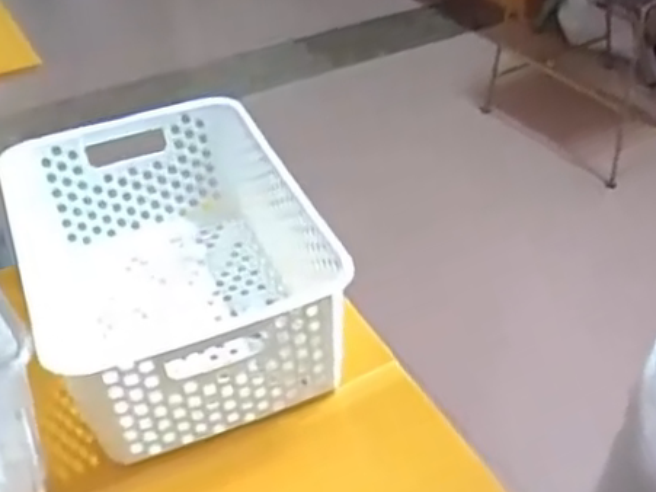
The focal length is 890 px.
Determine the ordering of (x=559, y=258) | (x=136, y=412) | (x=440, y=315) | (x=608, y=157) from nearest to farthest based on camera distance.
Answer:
(x=136, y=412) < (x=608, y=157) < (x=559, y=258) < (x=440, y=315)

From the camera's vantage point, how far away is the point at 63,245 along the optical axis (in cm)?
81.2

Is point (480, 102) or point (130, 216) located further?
point (480, 102)

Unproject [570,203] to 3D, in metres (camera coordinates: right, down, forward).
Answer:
(0.508, -0.090, 1.825)

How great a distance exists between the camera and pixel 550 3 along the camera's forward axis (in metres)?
2.23

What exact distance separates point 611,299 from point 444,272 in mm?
496

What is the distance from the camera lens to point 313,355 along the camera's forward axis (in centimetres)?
62.3

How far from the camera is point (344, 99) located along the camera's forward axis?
2.21 meters

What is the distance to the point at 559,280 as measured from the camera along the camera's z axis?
1908 mm

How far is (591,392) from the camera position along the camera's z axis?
74.46 inches

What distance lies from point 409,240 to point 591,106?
0.67 metres

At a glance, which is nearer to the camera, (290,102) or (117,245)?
(117,245)

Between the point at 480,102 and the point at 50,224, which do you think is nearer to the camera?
the point at 50,224

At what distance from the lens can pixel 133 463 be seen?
2.076ft

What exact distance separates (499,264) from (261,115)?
744 millimetres

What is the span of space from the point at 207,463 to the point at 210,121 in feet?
1.07

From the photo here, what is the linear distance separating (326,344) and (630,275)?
126.3 cm

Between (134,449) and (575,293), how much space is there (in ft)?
4.68

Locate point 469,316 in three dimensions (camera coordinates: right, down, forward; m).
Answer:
(0.346, 0.173, 2.151)

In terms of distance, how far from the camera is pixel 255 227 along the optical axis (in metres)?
0.84

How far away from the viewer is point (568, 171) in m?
1.81

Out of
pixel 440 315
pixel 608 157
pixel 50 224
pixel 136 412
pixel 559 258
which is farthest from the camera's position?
pixel 440 315

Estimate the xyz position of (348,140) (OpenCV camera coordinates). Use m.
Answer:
(0.053, -0.265, 2.248)
